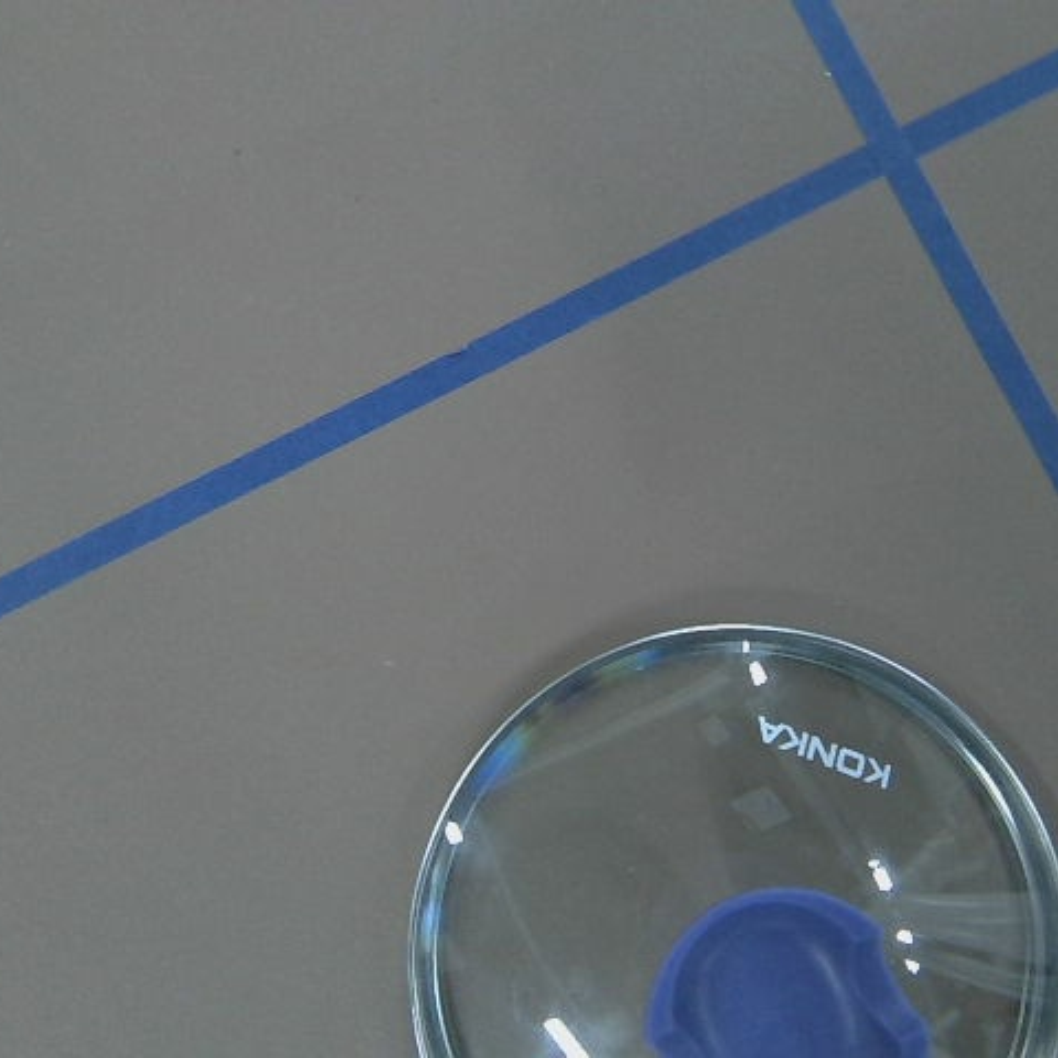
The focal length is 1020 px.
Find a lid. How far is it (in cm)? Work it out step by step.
Pixel: (739, 843)
Edges: (430, 841), (1050, 841)
Size in the image = 1050 - 430 = 620 px
Actual size ~ 16.5 cm
Distance from the camera = focal length * actual size / size in the image = 1020 * 16.5 / 620 = 27.1 cm
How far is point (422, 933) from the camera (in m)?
0.28
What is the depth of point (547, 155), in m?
0.29
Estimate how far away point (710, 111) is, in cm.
29.1
